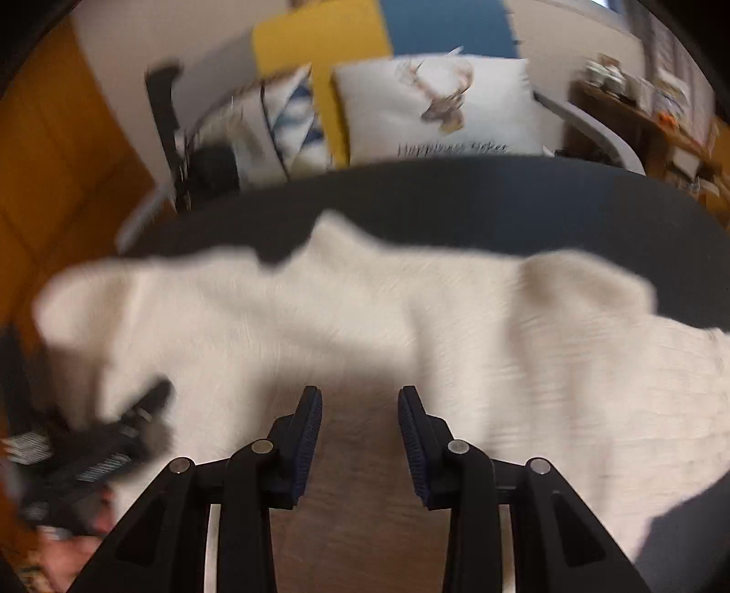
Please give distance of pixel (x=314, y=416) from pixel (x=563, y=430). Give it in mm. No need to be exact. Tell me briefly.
Around 121 millimetres, point to point.
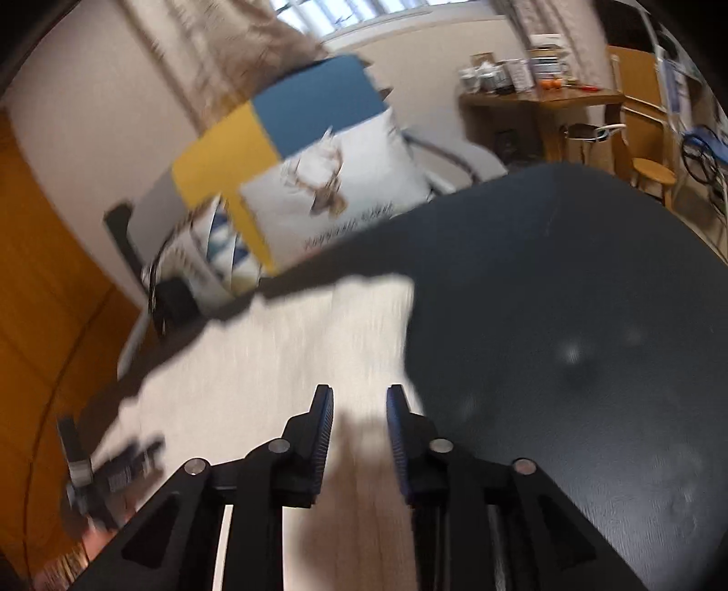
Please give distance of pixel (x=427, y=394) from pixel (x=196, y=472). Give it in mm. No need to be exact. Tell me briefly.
Around 181 millimetres, point to point.
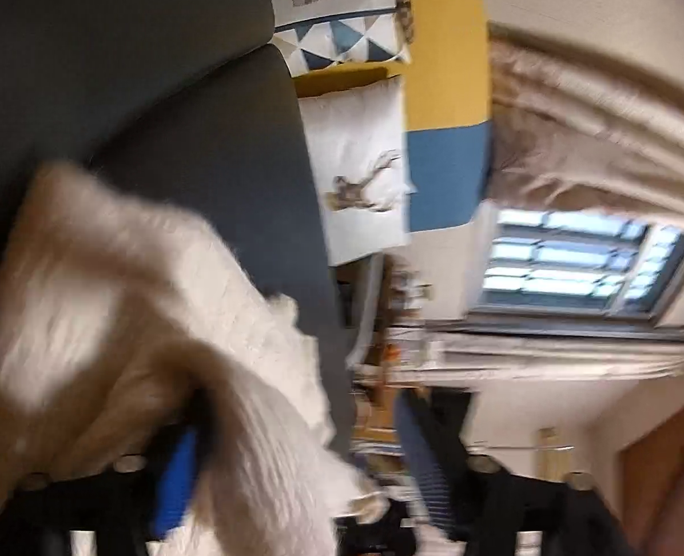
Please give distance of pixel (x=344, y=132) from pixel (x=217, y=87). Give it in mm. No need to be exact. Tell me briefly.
Around 586 millimetres, point to point.
